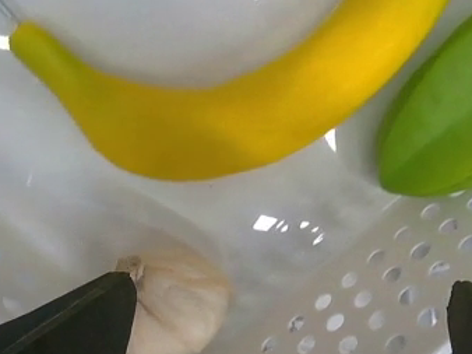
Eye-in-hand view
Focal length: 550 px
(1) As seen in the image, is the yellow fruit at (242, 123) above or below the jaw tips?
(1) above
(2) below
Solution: (1) above
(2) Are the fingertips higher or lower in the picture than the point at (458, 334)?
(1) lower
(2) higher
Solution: (2) higher
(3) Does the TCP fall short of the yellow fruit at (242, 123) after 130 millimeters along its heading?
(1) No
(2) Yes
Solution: (1) No
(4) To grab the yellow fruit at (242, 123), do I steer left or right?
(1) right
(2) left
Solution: (2) left
